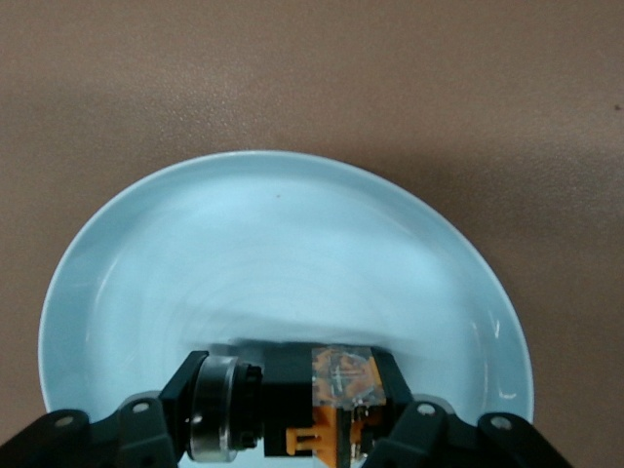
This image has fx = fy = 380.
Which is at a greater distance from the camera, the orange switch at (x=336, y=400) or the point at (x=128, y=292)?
It's the point at (x=128, y=292).
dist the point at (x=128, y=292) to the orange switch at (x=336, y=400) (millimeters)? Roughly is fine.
I get 93 millimetres.
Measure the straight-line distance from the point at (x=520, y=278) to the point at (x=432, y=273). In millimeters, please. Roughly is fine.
It's about 36 millimetres.
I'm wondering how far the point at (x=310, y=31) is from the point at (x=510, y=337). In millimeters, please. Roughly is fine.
About 126 millimetres, straight-line.
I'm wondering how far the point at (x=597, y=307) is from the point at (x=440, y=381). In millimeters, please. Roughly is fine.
That's roughly 64 millimetres.
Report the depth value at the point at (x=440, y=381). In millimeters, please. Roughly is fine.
About 145 millimetres from the camera.
